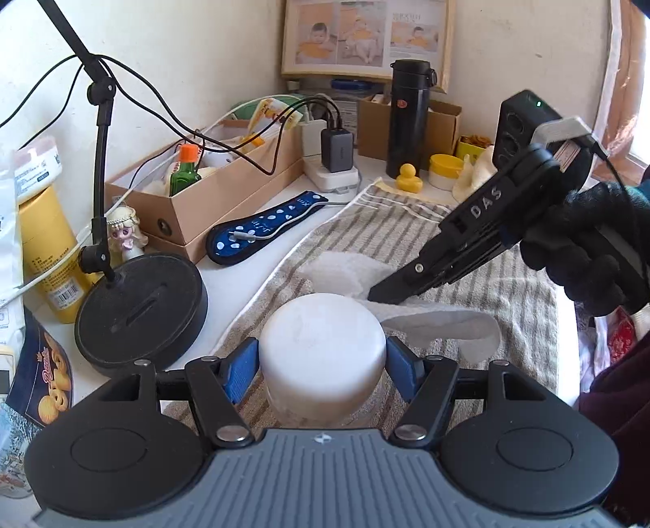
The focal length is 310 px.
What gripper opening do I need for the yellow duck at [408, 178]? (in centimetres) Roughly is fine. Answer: 4 centimetres
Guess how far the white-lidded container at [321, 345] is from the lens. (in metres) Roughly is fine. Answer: 0.12 metres
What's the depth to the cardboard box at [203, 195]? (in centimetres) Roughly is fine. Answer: 33 centimetres
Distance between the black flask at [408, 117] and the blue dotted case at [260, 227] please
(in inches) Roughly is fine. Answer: 11 inches
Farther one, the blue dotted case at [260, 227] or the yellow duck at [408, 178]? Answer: the yellow duck
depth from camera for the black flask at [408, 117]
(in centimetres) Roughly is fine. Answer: 43 centimetres
